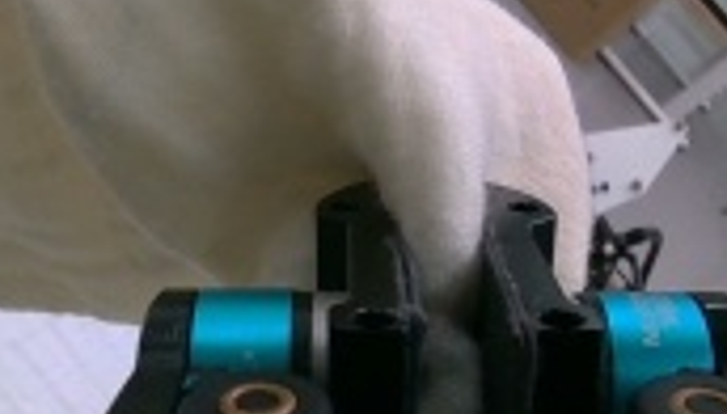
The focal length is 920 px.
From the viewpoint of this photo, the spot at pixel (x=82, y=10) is 0.104 meters away.
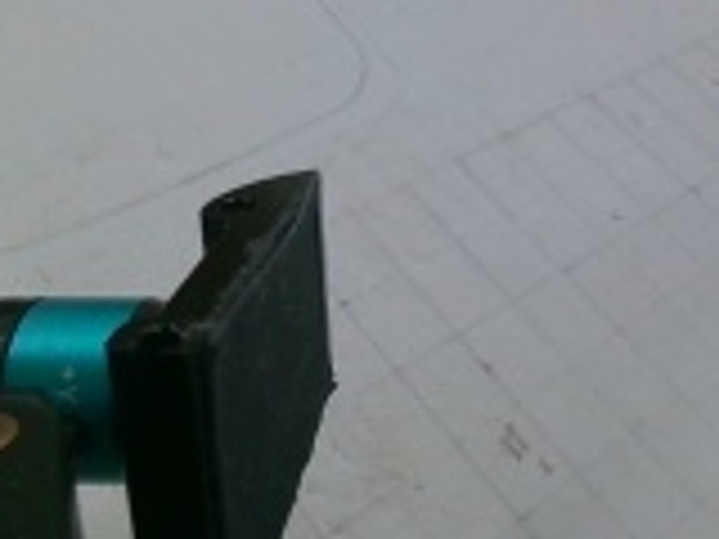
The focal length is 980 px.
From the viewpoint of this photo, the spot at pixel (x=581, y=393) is 0.251 meters away.
